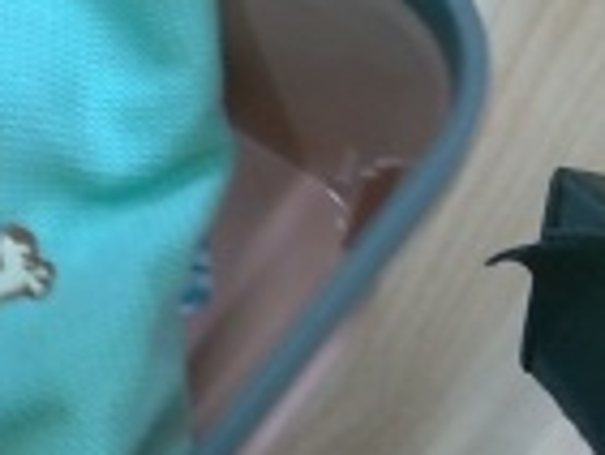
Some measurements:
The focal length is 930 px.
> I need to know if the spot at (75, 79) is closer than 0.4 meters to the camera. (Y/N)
Y
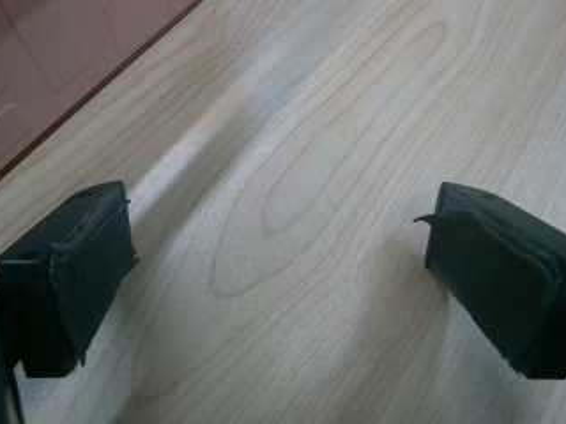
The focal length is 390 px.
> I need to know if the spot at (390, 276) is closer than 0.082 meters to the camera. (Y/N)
N
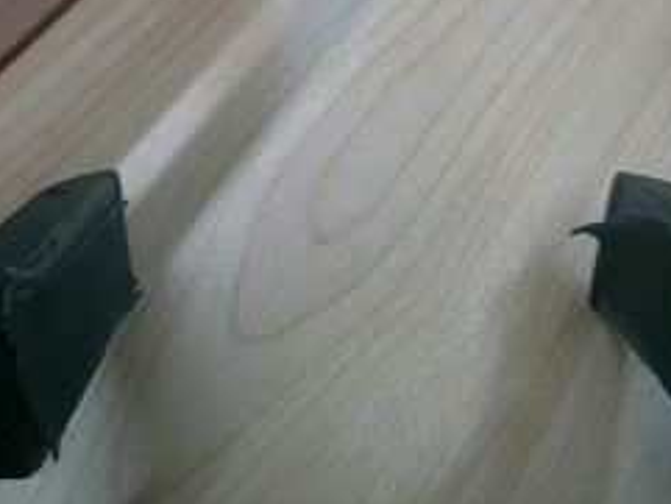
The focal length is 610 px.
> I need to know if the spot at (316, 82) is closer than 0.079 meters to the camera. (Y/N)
N
